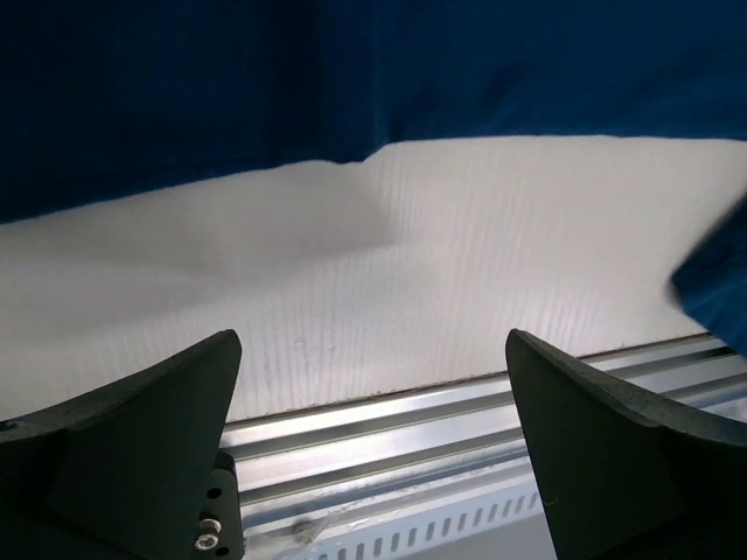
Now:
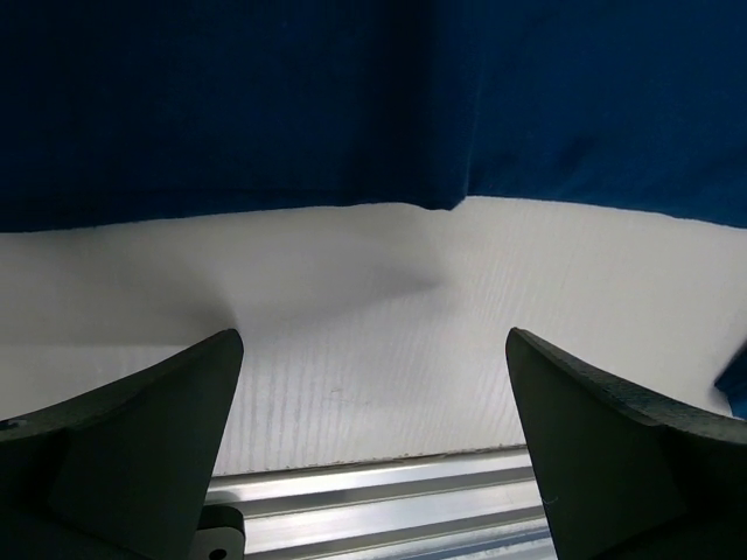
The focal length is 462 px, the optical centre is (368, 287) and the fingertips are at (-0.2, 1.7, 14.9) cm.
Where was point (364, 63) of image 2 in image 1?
[263, 24]
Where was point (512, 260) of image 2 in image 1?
[455, 199]
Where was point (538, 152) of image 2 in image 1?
[460, 90]
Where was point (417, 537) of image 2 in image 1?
[405, 463]
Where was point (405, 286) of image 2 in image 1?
[356, 236]
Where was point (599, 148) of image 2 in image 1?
[524, 78]
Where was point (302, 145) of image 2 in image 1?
[217, 115]
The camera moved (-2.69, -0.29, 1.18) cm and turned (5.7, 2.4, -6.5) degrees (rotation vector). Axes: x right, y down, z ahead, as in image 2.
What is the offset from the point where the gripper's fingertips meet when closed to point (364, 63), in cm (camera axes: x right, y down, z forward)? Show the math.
In image 1: (263, 24)
Lens distortion: small
Without the rotation = (263, 24) rotated by (-5.7, -2.4, 6.5) degrees = (275, 69)
Parallax in x = 275 - 364 = -89 px
Pixels from centre = 275 - 368 = -93 px
Depth = (focal length × move right - pixels from centre × move ahead) / parallax = (462 × (-2.69) - (-93) × 1.18) / (-89) = (-1242.78 - (-109.74)) / (-89) = -1133.04 / (-89) = 12.7 cm
Right of the camera = (x - centre x) × depth / focal length = (364 - 368) × 12.7 / 462 = -0.1 cm
Down from the camera = (y - centre y) × depth / focal length = (63 - 287) × 12.7 / 462 = -6.2 cm
Offset = (right, down, depth) - fingertips = (-0.1, -6.2, 12.7) - (-0.2, 1.7, 14.9) = (0.1, -7.9, -2.2) cm
Would the fingertips close on that exact spot? no
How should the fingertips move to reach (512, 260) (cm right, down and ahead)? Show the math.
In image 1: (455, 199)
Lens distortion: small
Without the rotation = (455, 199) rotated by (-5.7, -2.4, 6.5) degrees = (441, 255)
Parallax in x = 441 - 512 = -71 px
Pixels from centre = 441 - 368 = 73 px
Depth = (focal length × move right - pixels from centre × move ahead) / parallax = (462 × (-2.69) - 73 × 1.18) / (-71) = (-1242.78 - 86.14) / (-71) = -1328.92 / (-71) = 18.7 cm
Right of the camera = (x - centre x) × depth / focal length = (512 - 368) × 18.7 / 462 = 5.8 cm
Down from the camera = (y - centre y) × depth / focal length = (260 - 287) × 18.7 / 462 = -1.1 cm
Offset = (right, down, depth) - fingertips = (5.8, -1.1, 18.7) - (-0.2, 1.7, 14.9) = (6.0, -2.8, 3.8) cm
Would the fingertips close on that exact spot? no
